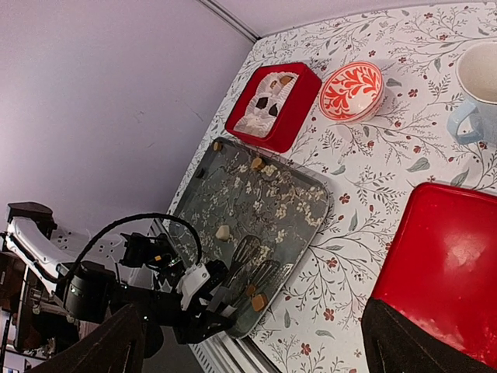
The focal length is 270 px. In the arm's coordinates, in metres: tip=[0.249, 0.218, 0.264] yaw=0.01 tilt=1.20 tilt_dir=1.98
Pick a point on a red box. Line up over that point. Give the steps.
Red box: pixel (293, 112)
Spot straight below the gripper: (410, 314)
Error right in the picture ≈ -0.097 m
Error up in the picture ≈ 0.376 m
Picture right, in the arm's axes = (cos(yaw), sin(yaw)) = (cos(0.01), sin(0.01)) = (1.000, 0.010)
Picture up, in the arm's axes = (-sin(yaw), cos(yaw)) = (-0.010, 1.000)
Move = error right × picture right + error up × picture up = -0.097 × (1.000, 0.010) + 0.376 × (-0.010, 1.000) = (-0.101, 0.375) m
Goal = tip + move = (0.249, 0.218) + (-0.101, 0.375) = (0.148, 0.593) m
Distance to move = √((-0.101)² + 0.375²) = 0.388 m
Lined up already (within 0.02 m)? 0.388 ≥ 0.02, so no
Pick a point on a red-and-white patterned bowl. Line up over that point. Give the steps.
Red-and-white patterned bowl: pixel (351, 97)
Spot straight below the gripper: (410, 314)
Error right in the picture ≈ 0.013 m (measured in the arm's xy plane; from this camera angle, the point appears left of the landing spot)
Error up in the picture ≈ 0.341 m
Picture right, in the arm's axes = (cos(yaw), sin(yaw)) = (cos(0.01), sin(0.01)) = (1.000, 0.010)
Picture up, in the arm's axes = (-sin(yaw), cos(yaw)) = (-0.010, 1.000)
Move = error right × picture right + error up × picture up = 0.013 × (1.000, 0.010) + 0.341 × (-0.010, 1.000) = (0.010, 0.341) m
Goal = tip + move = (0.249, 0.218) + (0.010, 0.341) = (0.259, 0.559) m
Distance to move = √(0.010² + 0.341²) = 0.341 m
Lined up already (within 0.02 m)? 0.341 ≥ 0.02, so no
